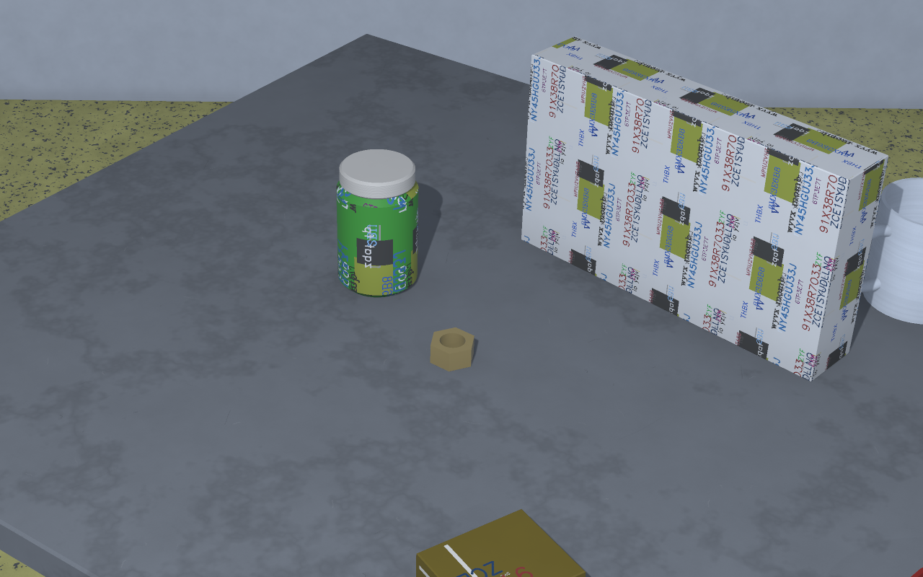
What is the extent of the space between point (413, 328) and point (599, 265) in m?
0.18

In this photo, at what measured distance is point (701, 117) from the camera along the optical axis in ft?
3.81

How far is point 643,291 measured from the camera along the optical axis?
1266mm

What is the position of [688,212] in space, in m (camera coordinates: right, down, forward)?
(0.179, -0.060, 1.198)

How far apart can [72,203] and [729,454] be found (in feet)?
2.13

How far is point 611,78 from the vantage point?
1216mm

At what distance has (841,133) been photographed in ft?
10.50

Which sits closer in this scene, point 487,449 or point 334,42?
point 487,449

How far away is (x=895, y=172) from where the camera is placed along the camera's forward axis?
10.035ft

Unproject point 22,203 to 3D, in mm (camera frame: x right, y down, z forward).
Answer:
(-828, -161, 2860)

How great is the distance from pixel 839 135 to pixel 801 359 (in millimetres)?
2119

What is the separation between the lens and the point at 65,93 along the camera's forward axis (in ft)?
10.58

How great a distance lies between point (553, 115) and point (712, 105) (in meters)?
0.14

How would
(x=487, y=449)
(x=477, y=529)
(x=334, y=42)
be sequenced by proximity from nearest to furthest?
(x=477, y=529) → (x=487, y=449) → (x=334, y=42)

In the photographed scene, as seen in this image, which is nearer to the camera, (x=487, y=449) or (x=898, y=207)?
(x=487, y=449)

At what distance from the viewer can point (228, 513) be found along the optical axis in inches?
40.63

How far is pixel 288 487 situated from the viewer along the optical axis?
1056 millimetres
